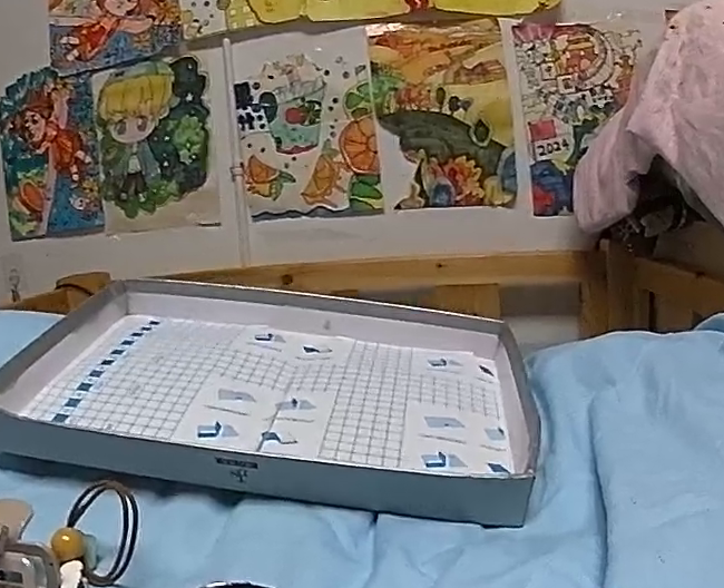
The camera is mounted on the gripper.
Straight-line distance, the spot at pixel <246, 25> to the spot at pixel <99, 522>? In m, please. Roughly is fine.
1.12
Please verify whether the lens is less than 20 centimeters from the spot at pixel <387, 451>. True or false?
False.
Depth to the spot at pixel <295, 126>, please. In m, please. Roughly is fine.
1.27
